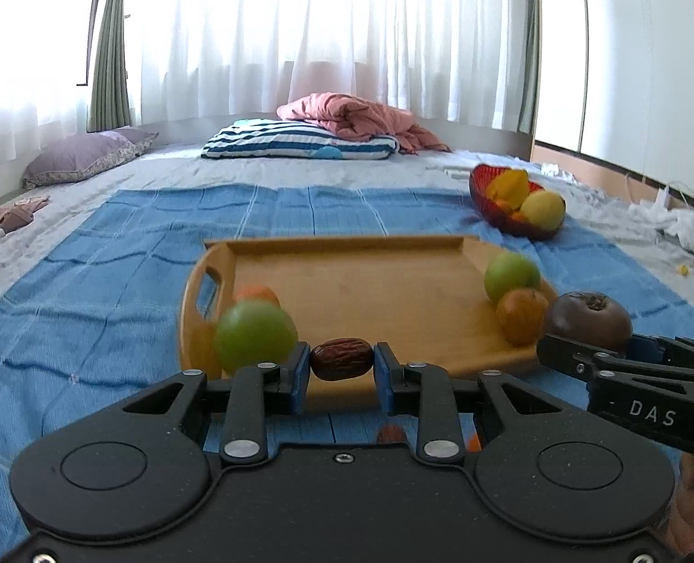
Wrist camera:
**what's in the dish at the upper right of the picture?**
yellow and orange fruit

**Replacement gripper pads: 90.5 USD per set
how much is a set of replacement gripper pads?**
90.5 USD

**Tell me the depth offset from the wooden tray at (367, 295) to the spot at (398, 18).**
0.992 m.

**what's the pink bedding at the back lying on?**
the striped pillow

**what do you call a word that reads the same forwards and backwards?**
It's called a palindrome.

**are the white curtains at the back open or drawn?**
drawn

